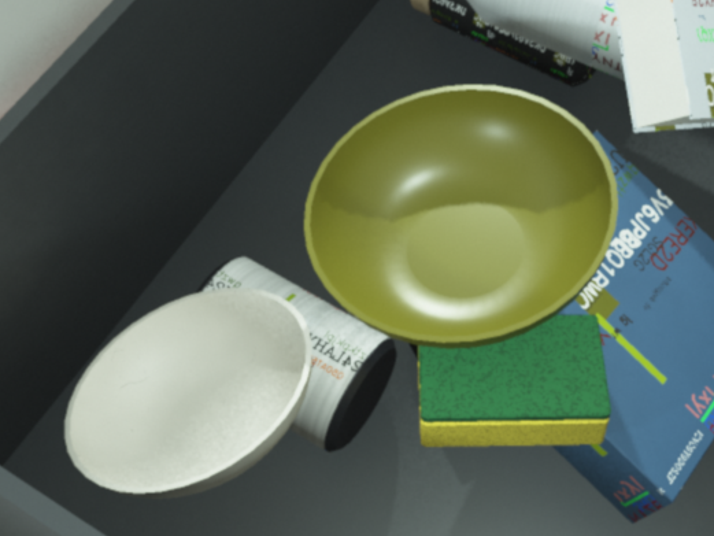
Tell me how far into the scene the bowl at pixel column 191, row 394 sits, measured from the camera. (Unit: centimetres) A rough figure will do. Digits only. 64
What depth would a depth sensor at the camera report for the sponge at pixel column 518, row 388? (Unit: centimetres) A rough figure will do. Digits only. 57
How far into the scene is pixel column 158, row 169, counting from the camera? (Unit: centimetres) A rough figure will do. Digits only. 68
